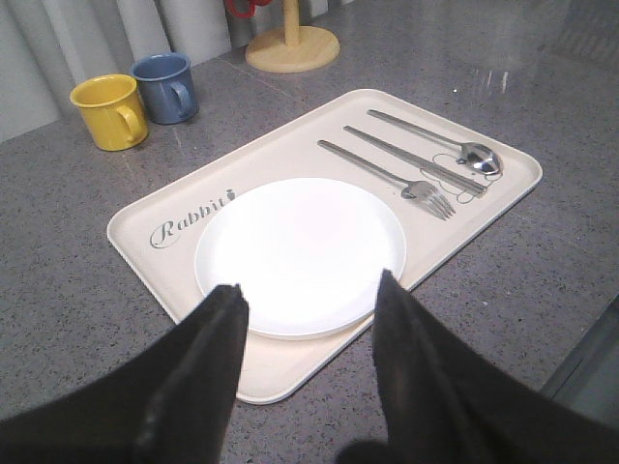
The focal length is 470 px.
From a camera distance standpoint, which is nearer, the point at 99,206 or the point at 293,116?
the point at 99,206

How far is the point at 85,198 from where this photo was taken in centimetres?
51.8

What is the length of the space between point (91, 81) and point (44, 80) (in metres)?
0.100

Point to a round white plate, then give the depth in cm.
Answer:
(300, 253), 42.6 cm

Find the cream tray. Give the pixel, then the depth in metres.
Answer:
(280, 159), 0.541 metres

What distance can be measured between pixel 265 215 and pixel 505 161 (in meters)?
0.262

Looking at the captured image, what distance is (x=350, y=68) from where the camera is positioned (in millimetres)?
701

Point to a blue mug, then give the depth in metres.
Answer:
(165, 87), 0.579 metres

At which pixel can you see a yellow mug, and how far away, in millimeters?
[109,111], 541 millimeters

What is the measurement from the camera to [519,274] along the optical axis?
0.399 meters

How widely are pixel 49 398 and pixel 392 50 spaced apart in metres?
0.629

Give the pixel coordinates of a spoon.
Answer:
[478, 157]

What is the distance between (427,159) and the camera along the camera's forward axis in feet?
1.711

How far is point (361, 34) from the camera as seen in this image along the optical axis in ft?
2.591

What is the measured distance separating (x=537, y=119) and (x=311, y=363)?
0.408 meters

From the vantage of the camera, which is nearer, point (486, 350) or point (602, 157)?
point (486, 350)

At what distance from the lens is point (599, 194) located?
462 mm

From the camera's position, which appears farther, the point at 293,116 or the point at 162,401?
the point at 293,116

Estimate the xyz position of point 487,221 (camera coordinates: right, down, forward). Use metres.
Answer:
(0.162, 0.010, 0.436)

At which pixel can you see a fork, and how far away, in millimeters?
[420, 189], 483 millimeters

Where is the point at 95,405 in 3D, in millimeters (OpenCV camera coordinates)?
(-30, 28, 68)

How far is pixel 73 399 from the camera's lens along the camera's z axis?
69mm

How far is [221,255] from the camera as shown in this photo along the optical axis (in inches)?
16.72
